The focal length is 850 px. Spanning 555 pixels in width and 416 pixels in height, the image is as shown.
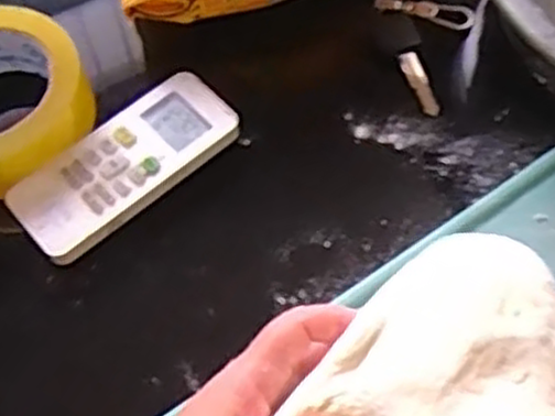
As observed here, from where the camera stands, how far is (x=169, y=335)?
45.3cm

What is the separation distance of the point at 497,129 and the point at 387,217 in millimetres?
89

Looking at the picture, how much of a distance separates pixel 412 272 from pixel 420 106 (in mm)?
163

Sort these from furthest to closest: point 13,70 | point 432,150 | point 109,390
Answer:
point 13,70 > point 432,150 > point 109,390

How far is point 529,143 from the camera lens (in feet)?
1.612

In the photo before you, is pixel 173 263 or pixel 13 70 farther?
pixel 13 70

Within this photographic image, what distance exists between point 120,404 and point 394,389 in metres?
0.163

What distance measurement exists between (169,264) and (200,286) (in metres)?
0.024

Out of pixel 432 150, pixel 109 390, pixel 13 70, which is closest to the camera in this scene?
pixel 109 390

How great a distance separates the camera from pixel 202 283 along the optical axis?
466mm

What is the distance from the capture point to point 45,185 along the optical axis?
47.7cm

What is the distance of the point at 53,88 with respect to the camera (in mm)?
479

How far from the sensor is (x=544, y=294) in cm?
36.6

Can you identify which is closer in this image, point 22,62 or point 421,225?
point 421,225

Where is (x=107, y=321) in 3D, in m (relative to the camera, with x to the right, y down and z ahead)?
(-0.091, 0.061, 0.462)

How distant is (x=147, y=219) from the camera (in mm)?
483

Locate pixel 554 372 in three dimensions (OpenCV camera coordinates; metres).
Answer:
(0.112, 0.067, 0.345)

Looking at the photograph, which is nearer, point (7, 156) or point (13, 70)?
point (7, 156)

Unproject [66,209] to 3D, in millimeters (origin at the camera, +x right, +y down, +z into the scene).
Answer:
(-115, 1, 467)

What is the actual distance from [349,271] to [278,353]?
0.329 feet

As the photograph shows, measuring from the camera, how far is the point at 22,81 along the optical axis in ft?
1.846

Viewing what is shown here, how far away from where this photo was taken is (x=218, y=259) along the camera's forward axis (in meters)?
0.473

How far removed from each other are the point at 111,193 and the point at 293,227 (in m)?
0.102
